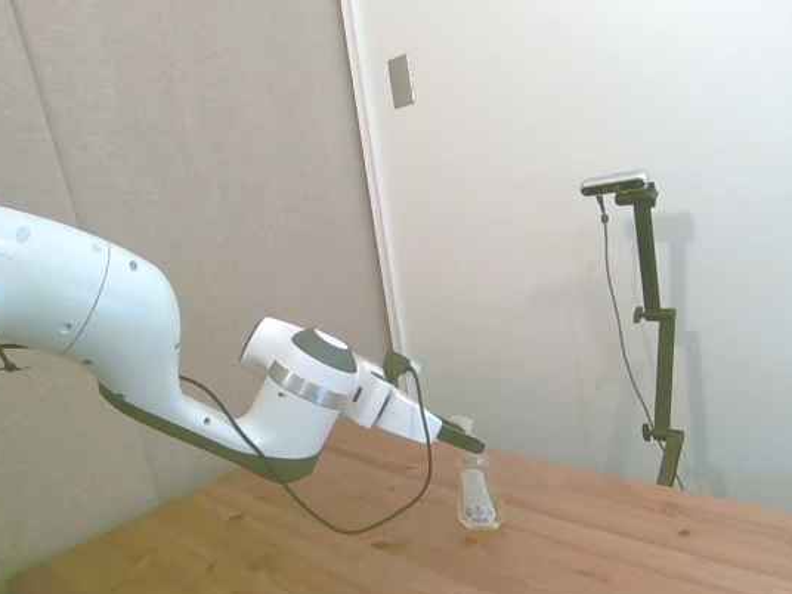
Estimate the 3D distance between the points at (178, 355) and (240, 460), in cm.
14.9
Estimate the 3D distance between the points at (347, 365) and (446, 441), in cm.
20.7
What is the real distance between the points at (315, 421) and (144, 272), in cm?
24.6
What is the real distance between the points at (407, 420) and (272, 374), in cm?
17.5
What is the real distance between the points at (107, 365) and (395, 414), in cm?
33.2
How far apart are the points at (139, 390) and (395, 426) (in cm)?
30.2
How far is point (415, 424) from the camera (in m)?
0.731
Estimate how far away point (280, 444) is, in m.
0.648
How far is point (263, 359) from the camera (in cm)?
69.3
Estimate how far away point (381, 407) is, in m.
0.736
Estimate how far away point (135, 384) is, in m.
0.523
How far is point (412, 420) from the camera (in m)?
0.730
